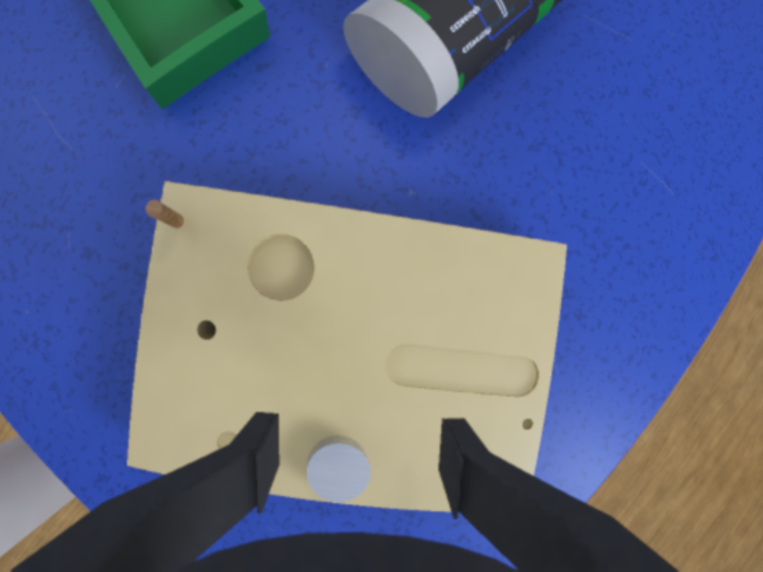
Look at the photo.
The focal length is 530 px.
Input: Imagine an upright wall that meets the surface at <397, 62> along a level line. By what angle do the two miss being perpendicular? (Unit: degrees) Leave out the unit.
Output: 90
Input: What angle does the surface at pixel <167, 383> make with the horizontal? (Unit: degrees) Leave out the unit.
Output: 0
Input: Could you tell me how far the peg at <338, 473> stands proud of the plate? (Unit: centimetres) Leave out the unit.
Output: 1.4
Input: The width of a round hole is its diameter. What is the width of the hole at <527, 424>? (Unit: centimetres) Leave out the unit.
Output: 0.6
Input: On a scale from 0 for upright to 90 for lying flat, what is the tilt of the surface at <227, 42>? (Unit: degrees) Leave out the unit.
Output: 1
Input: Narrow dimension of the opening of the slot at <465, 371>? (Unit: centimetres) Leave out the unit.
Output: 2.0
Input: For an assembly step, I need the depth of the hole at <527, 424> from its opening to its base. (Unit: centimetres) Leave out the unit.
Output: 0.4
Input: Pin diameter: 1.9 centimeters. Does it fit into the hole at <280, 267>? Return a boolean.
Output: True
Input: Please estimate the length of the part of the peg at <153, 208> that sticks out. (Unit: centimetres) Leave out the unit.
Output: 3.5
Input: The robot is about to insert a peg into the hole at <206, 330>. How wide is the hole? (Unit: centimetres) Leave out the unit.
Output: 0.9
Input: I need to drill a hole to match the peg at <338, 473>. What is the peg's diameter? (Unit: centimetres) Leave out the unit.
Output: 2.7
